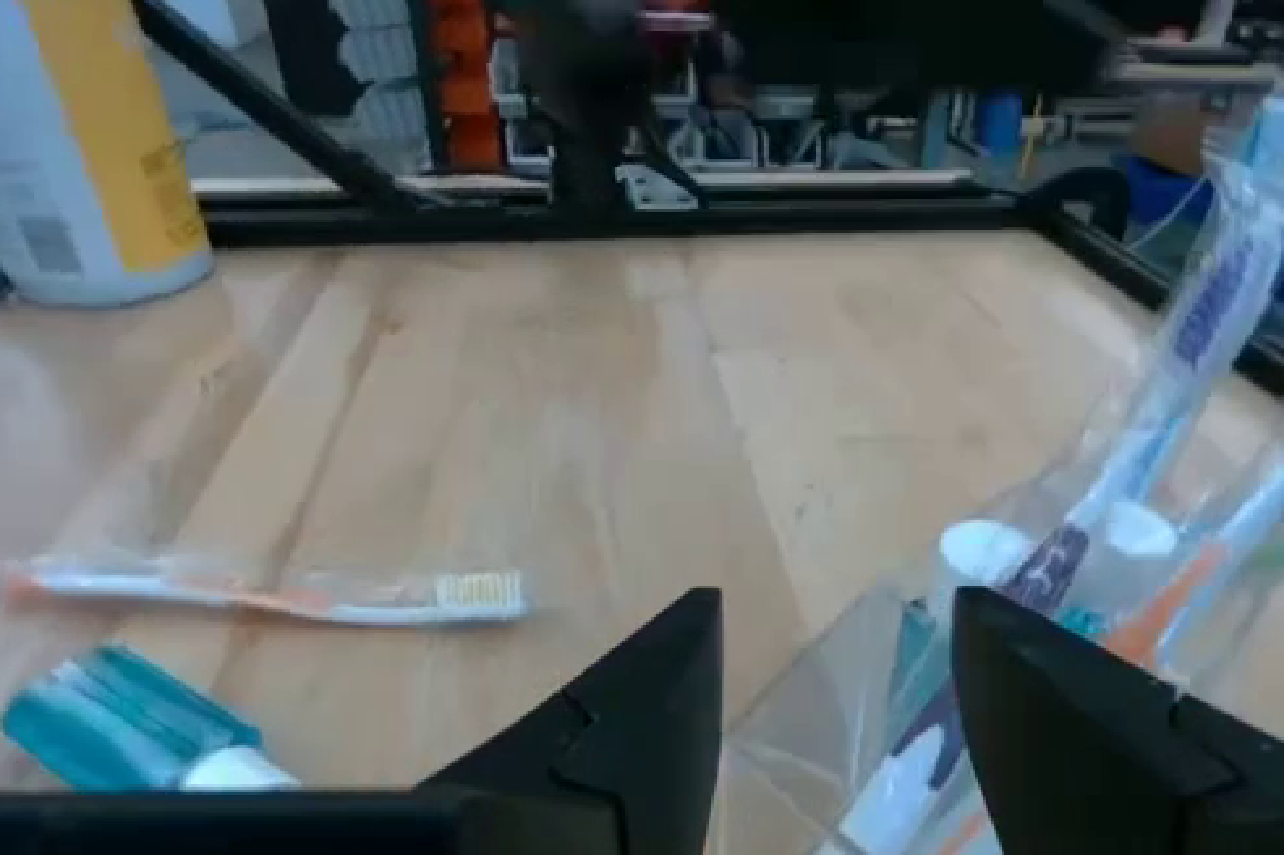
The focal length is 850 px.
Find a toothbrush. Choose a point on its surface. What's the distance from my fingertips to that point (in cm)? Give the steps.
Where the fingertips would meet: pixel (836, 618), depth ≈ 10.9 cm
Toothbrush: pixel (479, 597), depth ≈ 29.3 cm
Forward = object depth − fingertip depth = 29.3 − 10.9 = 18.4 cm
Right of the fingertips ≈ -10.6 cm
Down from the fingertips ≈ 2.4 cm
Total distance = √(forward² + right² + down²) = √(18.4² + (-10.6)² + 2.4²) = 21.4 cm
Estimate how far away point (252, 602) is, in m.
0.30
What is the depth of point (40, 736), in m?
0.23
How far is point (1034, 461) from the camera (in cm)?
40.3
